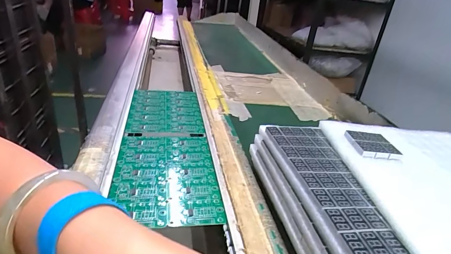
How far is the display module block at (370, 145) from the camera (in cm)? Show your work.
Edge pixels: (344, 133), (402, 157)
Real size: about 7.0 cm
Size in pixels = sqrt((402 - 344)^2 + (157 - 133)^2) = 63 px
Focal length: about 290 px
Distance from the camera = focal length * real size / size in pixels = 290 * 7.0 / 63 = 32.2 cm
